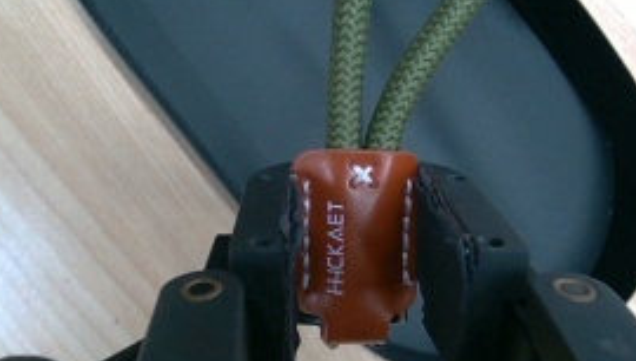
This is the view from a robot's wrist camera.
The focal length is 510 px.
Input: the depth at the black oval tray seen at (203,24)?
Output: 220 millimeters.
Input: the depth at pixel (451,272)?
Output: 79 millimeters.
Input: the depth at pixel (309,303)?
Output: 96 millimeters.
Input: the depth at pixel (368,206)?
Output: 94 millimeters.
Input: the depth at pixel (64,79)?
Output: 215 millimeters.
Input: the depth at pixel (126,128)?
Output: 217 millimeters.
